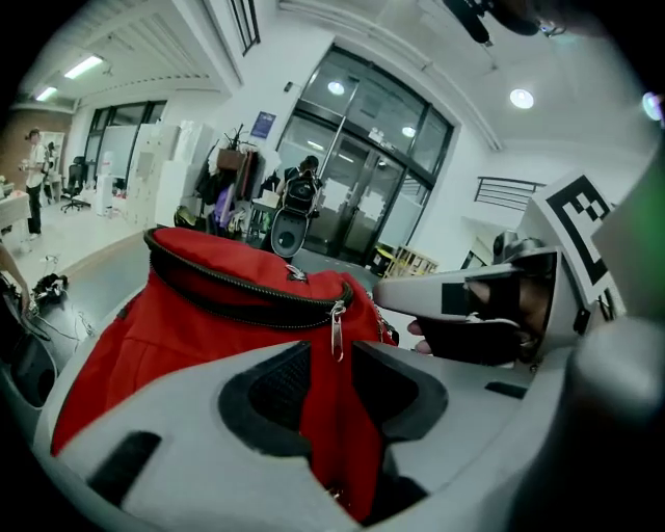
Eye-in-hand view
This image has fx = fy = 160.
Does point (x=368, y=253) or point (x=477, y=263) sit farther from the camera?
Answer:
point (x=477, y=263)
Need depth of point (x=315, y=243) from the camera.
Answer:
10.6 feet
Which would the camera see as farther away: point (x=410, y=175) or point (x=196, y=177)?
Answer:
point (x=410, y=175)
